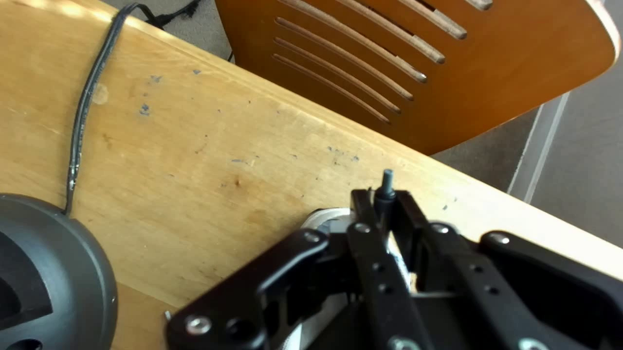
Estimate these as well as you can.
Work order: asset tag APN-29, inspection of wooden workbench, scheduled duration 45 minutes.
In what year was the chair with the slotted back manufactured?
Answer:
The photo does not show the year in which the chair was manufactured.
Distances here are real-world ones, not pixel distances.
Please give distance of the spot at <254, 230> from the spot at <6, 62>.
Answer:
226 mm
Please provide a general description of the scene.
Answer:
The view looks down on a worn, light wooden surface, with black mechanical linkages and metal screws in the foreground. A round, dark grey object with a cable lies at the left. Beyond the edge of the surface, an orange-brown panel with elongated slots stands above a grey floor.
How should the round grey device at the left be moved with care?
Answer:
Lift it gently, keeping its cable slack.
Let me know the depth of the spot at <477, 188>.
Answer:
306 mm
What is the distance between the spot at <125, 147> and the linkages seen at <249, 286>, measured point to point?
Answer:
226 mm
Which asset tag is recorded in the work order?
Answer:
The asset tag is APN-29.
Report the depth value at the linkages seen at <249, 286>.
Answer:
96 mm
